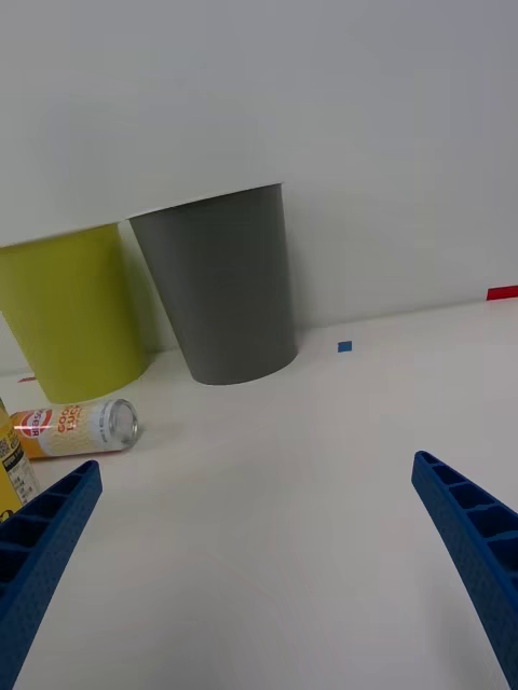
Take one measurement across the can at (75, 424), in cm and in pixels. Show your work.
Real size ≈ 5.4 cm
Edge pixels: (72, 405), (81, 456)
Size in pixels = sqrt((81 - 72)^2 + (456 - 405)^2) = 52 px
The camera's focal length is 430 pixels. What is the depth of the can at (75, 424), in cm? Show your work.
Distance from the camera = focal length * real size / size in pixels = 430 * 5.4 / 52 = 44.7 cm
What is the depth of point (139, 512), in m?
0.341
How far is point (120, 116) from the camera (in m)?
0.607
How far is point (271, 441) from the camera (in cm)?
40.1
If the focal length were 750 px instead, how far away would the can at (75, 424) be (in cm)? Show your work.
Distance from the camera = focal length * real size / size in pixels = 750 * 5.4 / 52 = 77.9 cm
